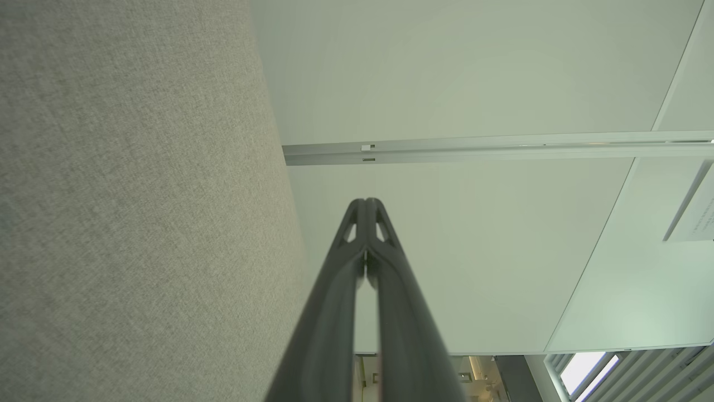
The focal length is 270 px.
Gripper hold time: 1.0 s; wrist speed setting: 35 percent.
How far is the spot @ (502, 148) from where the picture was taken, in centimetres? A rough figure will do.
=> 69 cm
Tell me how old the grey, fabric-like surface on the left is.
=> I can't tell the age of that surface from a photo.
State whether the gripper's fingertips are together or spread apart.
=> together
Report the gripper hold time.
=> The gripper hold time is 1.0 s.
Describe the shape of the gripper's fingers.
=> long and tapered to a narrow tip
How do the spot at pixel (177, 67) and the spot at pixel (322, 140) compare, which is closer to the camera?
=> The spot at pixel (177, 67)
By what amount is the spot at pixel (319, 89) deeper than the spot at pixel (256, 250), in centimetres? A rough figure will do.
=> 34 cm
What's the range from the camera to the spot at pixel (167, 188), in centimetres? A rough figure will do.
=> 18 cm
